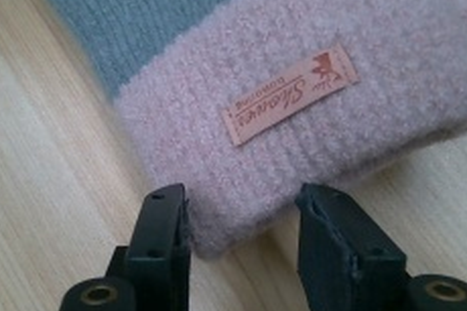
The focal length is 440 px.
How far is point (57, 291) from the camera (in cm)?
13.8
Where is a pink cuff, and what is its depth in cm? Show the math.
Position in the image: (346, 78)
Opposite edges: (145, 165), (455, 10)
Size in the image = sqrt((455 - 145)**2 + (165 - 10)**2) = 347 px
Physical size ~ 8.9 cm
Depth = focal length * physical size / size in the image = 440 * 8.9 / 347 = 11.3 cm
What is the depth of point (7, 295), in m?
0.141
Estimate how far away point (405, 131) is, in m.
0.102
